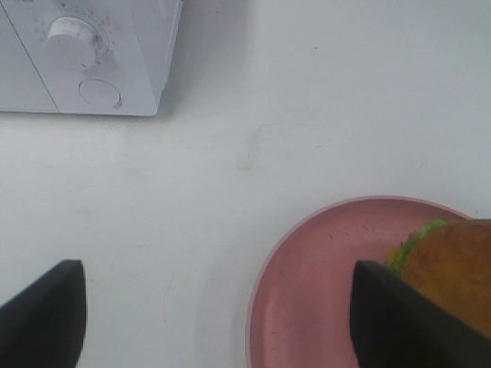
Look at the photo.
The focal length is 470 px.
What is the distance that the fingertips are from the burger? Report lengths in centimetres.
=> 18.9
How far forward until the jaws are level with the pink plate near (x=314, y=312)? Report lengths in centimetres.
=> 17.8
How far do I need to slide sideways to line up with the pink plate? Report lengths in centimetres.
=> 7.2 right
